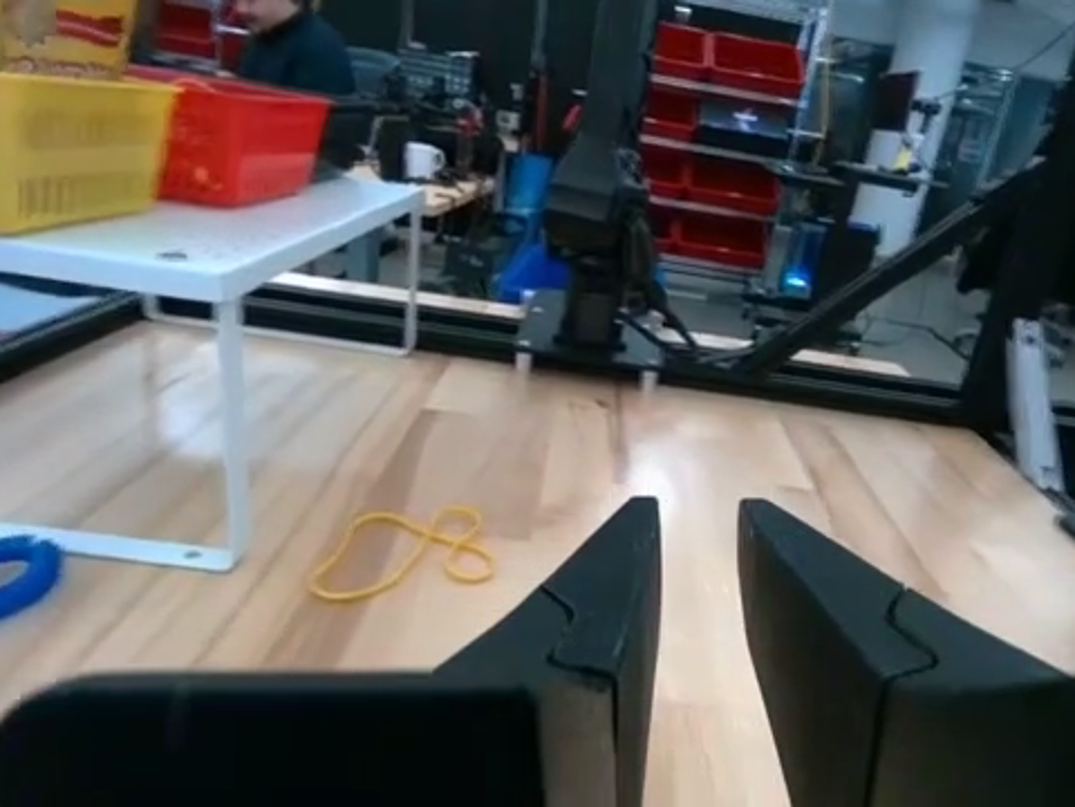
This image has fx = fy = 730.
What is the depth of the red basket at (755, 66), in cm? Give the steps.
Actual span ≈ 47.9 cm
Opposite edges: (711, 59), (802, 73)
Span in the image = sqrt((802 - 711)^2 + (73 - 59)^2) = 92 px
Depth = focal length * actual span / span in the image = 730 * 47.9 / 92 = 380.1 cm
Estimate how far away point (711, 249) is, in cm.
388.9
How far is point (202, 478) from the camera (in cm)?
38.8
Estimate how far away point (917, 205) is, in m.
3.947
